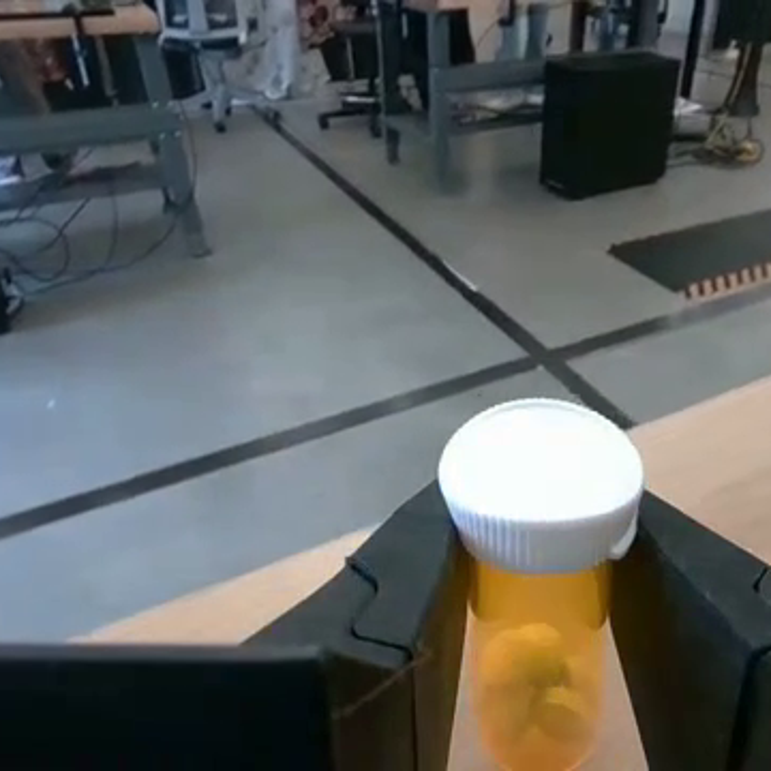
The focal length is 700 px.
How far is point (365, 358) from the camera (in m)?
2.043
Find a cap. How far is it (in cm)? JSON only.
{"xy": [542, 470], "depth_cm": 9.1}
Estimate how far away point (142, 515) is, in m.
1.522
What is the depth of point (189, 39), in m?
3.609
